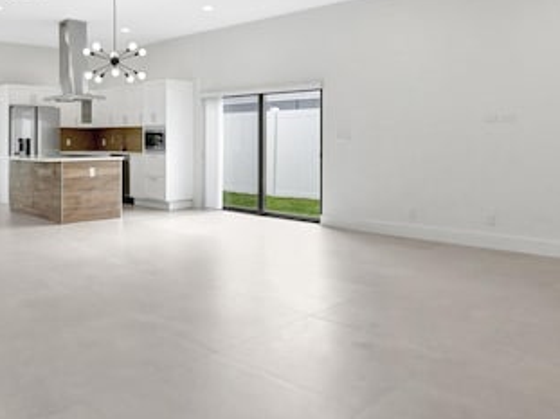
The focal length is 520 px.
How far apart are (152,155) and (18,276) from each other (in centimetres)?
526

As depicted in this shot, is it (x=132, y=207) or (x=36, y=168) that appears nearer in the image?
(x=36, y=168)

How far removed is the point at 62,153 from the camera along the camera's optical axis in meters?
10.2

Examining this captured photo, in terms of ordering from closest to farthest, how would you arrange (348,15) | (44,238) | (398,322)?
(398,322)
(44,238)
(348,15)

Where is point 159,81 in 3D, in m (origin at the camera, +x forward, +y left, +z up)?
(9.08, 2.22, 2.34)

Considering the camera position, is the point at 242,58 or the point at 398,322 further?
the point at 242,58

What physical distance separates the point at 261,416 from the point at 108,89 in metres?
9.09

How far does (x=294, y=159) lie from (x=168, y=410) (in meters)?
6.82

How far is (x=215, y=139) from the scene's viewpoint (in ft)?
30.9

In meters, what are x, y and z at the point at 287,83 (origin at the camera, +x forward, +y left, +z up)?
(8.04, -0.08, 1.98)

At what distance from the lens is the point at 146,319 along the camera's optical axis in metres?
3.57

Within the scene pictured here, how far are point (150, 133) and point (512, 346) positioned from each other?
7471mm

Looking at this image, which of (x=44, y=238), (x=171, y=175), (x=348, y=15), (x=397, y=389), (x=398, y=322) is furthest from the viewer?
(x=171, y=175)

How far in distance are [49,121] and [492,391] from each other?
960 cm

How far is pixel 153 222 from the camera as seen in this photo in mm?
7867

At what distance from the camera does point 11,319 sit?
3.40m

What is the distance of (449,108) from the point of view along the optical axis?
22.0 ft

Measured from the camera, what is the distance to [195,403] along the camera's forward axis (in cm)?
251

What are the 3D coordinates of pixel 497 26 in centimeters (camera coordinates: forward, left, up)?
(625, -245, 214)

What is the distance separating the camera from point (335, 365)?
3.04 metres

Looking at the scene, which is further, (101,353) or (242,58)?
(242,58)

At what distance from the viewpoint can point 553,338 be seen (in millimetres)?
3694

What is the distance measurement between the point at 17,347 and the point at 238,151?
6856 millimetres
